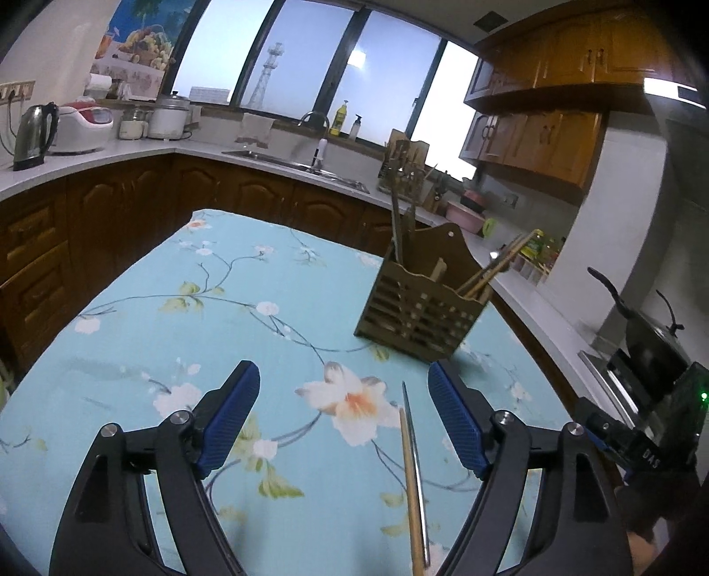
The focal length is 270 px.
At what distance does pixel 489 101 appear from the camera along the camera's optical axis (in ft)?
4.013

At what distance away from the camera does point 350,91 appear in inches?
62.56

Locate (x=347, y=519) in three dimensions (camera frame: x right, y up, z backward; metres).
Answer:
(0.005, -0.175, -0.157)

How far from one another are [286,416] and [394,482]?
0.379ft

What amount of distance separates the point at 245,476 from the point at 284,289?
0.287m

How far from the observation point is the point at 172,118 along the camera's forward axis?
1.200 meters

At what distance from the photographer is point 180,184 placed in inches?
46.74

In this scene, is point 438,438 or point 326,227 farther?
point 326,227

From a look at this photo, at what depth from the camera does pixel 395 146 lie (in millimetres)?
1488

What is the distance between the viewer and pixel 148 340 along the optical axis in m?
0.231

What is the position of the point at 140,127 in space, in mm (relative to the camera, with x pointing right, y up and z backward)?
(-1189, 967, -1070)

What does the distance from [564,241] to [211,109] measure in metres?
2.286

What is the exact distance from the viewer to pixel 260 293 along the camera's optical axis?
0.379 metres

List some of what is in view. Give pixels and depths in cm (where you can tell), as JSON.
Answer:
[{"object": "wooden chopstick", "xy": [410, 483], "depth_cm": 19.8}, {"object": "wooden slatted utensil holder", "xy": [421, 306], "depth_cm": 33.7}, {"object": "kettle", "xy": [36, 133]}, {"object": "white counter", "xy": [133, 155], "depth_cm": 80.2}, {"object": "turquoise tablecloth", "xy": [177, 337], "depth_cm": 25.4}, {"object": "black pan", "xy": [652, 337]}]

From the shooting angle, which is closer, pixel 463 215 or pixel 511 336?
pixel 511 336

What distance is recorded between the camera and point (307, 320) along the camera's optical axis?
1.198ft

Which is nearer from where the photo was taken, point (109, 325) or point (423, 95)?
point (109, 325)
